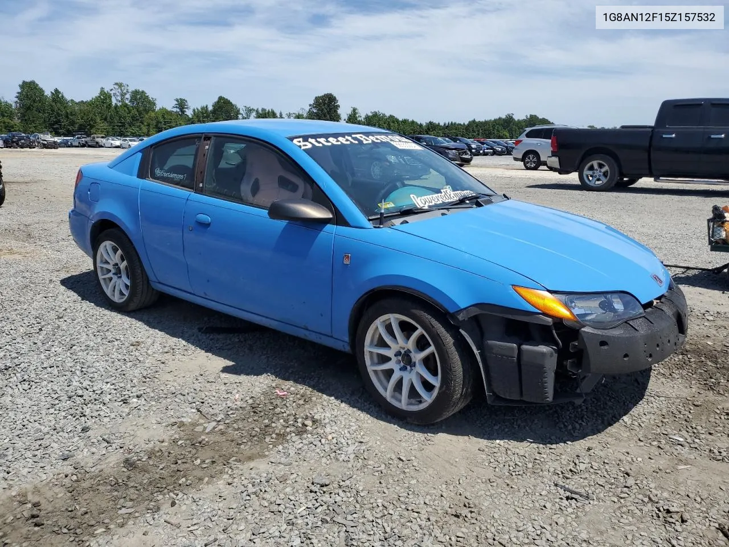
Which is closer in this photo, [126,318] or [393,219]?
[393,219]

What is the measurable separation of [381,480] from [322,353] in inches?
63.3

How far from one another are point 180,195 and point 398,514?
2.95 m

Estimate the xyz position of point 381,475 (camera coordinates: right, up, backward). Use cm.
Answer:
(8, -98, -305)

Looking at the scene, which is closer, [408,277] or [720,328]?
[408,277]

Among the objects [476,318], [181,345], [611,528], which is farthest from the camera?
[181,345]

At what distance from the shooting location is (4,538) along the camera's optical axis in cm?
263

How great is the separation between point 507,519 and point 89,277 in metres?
5.21

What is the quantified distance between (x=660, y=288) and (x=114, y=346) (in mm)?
3745

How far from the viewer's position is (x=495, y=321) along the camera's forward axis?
127 inches

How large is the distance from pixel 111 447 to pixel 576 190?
555 inches

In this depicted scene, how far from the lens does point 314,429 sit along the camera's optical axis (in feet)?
11.4

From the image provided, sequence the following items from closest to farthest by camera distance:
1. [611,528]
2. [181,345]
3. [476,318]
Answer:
[611,528] → [476,318] → [181,345]

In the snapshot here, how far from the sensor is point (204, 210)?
4445mm

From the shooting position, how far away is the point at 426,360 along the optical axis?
3.50 meters

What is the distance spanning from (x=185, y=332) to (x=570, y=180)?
15.9 metres

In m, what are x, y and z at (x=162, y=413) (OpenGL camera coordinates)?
(-1.19, -0.82, -3.67)

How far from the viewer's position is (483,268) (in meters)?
3.26

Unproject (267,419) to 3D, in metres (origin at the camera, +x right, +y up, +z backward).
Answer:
(-0.55, -0.84, -3.59)

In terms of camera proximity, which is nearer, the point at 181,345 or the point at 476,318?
the point at 476,318

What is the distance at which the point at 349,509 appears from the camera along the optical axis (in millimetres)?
2797

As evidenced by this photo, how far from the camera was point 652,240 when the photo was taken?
27.8 feet

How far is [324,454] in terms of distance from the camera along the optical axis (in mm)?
3232
